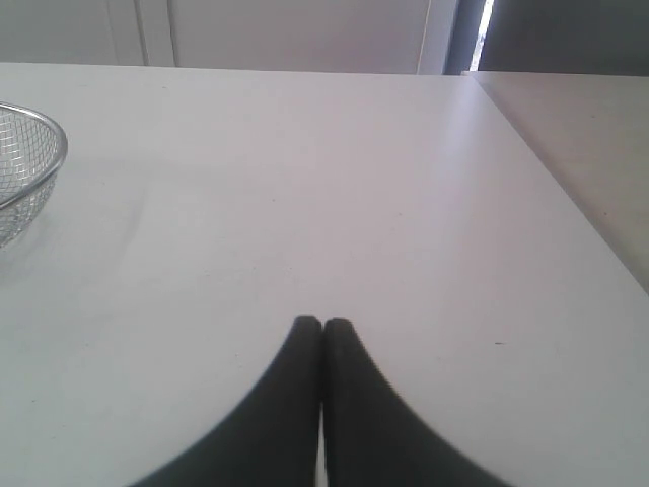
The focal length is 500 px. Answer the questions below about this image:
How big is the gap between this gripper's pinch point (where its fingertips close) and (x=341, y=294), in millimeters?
233

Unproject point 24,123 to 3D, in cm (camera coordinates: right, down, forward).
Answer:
(-24.7, -8.1, 41.7)

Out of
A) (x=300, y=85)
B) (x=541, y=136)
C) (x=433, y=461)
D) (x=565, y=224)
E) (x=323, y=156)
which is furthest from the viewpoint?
(x=300, y=85)

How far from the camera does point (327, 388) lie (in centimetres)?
8.6

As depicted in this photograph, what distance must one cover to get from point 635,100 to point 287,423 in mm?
779

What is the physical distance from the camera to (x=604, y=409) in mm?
283

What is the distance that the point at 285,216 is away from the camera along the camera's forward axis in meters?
0.426

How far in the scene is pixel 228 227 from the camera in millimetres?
411

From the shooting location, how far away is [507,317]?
1.112 feet

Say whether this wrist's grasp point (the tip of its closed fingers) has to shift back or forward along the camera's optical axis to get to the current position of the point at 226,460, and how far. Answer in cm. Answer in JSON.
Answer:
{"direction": "back", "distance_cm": 5.6}

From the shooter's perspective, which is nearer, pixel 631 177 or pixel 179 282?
pixel 179 282

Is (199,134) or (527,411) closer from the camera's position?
(527,411)

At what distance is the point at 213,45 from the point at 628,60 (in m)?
0.771

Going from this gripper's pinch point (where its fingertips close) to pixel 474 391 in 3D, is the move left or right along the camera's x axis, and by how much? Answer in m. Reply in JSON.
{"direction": "right", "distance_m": 0.087}

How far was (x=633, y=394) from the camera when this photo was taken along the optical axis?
0.958 feet

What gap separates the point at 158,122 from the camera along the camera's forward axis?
0.564m

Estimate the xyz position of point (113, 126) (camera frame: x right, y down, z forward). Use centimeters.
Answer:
(-23.0, -10.4, 55.1)

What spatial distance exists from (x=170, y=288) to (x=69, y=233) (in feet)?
0.359

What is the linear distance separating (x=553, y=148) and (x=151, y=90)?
0.490 meters

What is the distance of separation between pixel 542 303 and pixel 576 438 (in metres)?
0.102

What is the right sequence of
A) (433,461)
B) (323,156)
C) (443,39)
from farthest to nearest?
(443,39) > (323,156) > (433,461)

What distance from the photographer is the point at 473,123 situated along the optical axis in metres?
0.587

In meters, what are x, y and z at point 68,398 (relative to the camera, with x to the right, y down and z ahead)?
(-0.141, 0.098, 0.280)

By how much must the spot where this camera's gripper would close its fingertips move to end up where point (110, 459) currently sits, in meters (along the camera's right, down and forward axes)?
(-0.106, 0.087, 0.132)

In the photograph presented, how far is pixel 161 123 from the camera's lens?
56.2 cm

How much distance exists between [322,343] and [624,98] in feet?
2.467

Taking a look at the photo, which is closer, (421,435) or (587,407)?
(421,435)
